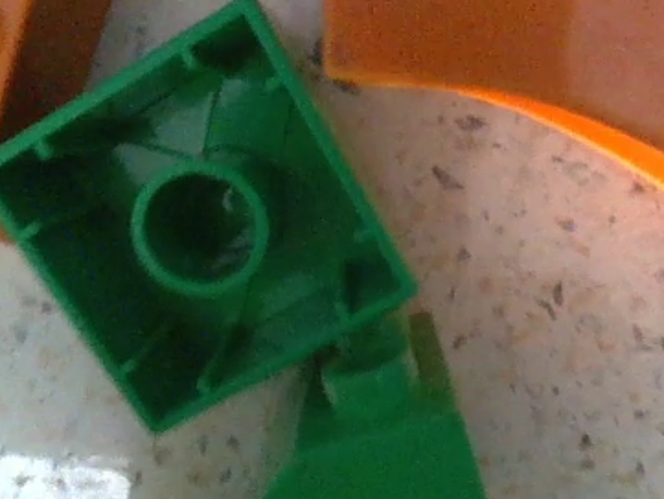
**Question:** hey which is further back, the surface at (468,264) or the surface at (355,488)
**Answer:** the surface at (468,264)

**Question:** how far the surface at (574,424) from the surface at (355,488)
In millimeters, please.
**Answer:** 43 millimetres

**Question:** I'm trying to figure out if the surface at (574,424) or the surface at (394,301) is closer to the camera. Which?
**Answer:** the surface at (394,301)

